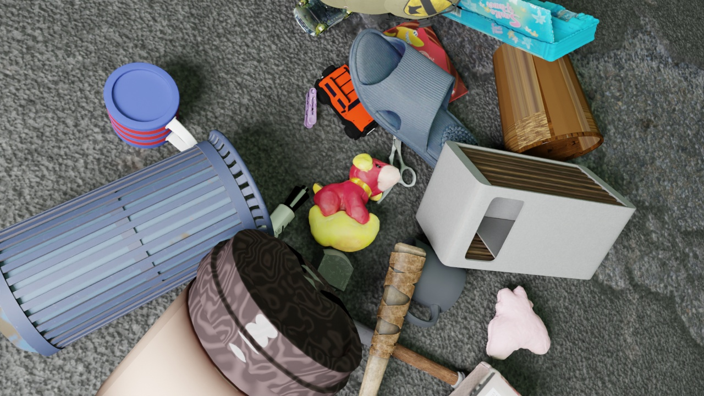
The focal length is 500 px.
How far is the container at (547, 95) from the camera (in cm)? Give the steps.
Opposite edges: (564, 55), (564, 160)
Physical size ≈ 15.4 cm
Size in the image = 160 - 55 = 105 px
Distance from the camera = focal length * physical size / size in the image = 500 * 15.4 / 105 = 73.3 cm
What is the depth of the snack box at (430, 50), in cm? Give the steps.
Opposite edges: (401, 23), (467, 92)
Physical size ≈ 13.9 cm
Size in the image = sqrt((467 - 401)^2 + (92 - 23)^2) = 95 px
Distance from the camera = focal length * physical size / size in the image = 500 * 13.9 / 95 = 73.2 cm
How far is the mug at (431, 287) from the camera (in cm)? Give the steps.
Opposite edges: (422, 240), (416, 325)
Physical size ≈ 10.8 cm
Size in the image = sqrt((422 - 416)^2 + (325 - 240)^2) = 85 px
Distance from the camera = focal length * physical size / size in the image = 500 * 10.8 / 85 = 63.5 cm
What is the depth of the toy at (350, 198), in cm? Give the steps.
Opposite edges: (368, 154), (330, 247)
Physical size ≈ 12.8 cm
Size in the image = sqrt((368 - 330)^2 + (247 - 154)^2) = 100 px
Distance from the camera = focal length * physical size / size in the image = 500 * 12.8 / 100 = 64.0 cm
